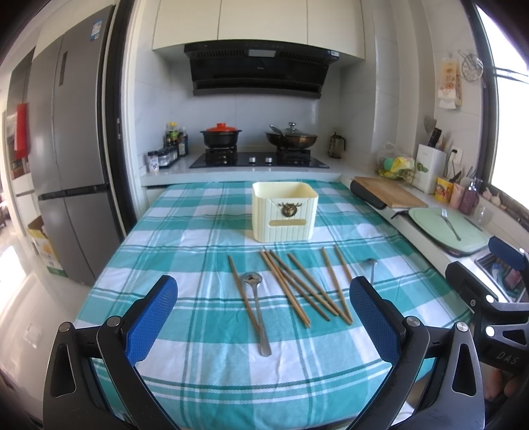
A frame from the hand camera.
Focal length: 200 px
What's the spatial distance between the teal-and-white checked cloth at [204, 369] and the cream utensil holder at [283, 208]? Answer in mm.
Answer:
My estimate is 381 mm.
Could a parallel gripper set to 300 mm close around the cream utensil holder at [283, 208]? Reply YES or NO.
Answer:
YES.
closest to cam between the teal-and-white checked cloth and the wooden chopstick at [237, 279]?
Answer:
the teal-and-white checked cloth
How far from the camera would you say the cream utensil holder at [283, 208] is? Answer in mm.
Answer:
Its depth is about 488 mm.
